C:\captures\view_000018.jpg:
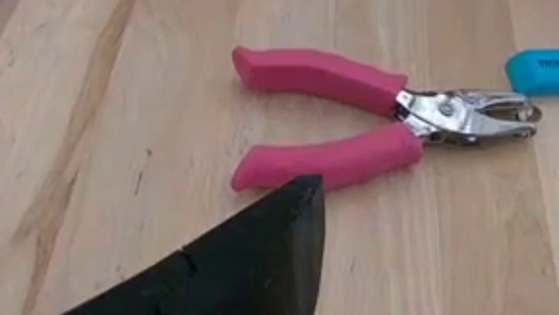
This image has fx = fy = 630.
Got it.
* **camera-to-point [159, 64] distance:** 28cm
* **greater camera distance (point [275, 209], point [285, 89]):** point [285, 89]
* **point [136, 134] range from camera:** 26cm
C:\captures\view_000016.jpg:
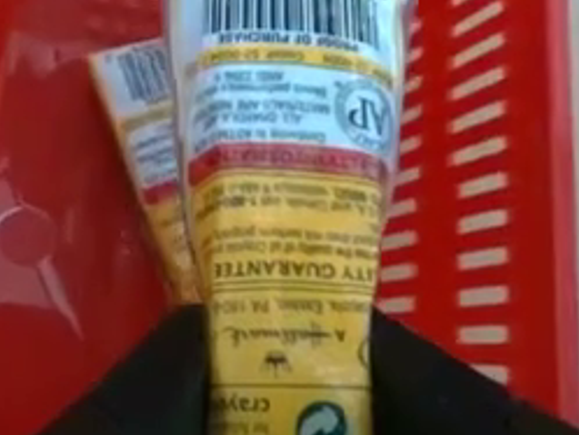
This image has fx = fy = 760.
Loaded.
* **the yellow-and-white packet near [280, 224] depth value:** 8cm
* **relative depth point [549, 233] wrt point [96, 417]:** 7cm
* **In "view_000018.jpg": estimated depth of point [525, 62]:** 28cm
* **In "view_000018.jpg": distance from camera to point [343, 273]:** 24cm
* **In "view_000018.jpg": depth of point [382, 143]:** 25cm
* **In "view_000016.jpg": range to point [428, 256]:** 16cm
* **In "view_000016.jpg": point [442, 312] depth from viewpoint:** 16cm
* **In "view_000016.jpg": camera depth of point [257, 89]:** 9cm
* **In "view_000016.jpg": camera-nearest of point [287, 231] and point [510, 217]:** point [287, 231]
